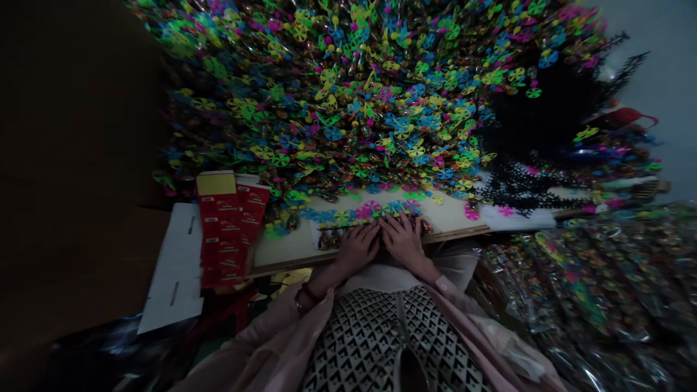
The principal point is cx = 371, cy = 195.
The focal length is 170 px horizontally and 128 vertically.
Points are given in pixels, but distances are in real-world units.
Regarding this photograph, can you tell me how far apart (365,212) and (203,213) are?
15.71 inches

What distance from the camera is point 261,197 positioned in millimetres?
415

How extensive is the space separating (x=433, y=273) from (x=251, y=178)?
0.510m

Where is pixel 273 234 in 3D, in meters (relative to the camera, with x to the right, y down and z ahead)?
(-0.250, 0.133, 0.439)

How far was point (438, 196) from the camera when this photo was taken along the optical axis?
522mm

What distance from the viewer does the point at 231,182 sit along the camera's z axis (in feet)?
1.357

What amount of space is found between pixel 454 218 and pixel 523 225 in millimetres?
209

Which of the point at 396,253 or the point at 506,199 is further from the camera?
the point at 506,199

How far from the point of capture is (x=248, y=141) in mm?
421

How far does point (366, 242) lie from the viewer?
36.5 centimetres

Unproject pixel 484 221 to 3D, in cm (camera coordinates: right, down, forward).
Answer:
(33.0, 10.1, 50.8)

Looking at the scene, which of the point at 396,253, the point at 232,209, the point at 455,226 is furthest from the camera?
the point at 455,226

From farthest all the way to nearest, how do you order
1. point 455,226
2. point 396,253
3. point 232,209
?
point 455,226, point 232,209, point 396,253

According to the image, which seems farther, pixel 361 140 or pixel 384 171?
pixel 384 171

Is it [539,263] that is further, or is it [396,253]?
[539,263]

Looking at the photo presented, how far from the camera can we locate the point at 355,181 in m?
0.476

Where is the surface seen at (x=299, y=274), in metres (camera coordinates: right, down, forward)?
(-0.426, 0.617, 1.012)

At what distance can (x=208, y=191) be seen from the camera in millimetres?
417

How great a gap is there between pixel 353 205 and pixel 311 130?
27.2cm

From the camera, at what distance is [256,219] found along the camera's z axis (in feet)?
1.390

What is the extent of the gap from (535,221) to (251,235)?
795 mm

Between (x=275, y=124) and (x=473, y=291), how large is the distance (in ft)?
4.692

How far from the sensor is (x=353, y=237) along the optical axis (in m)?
0.376
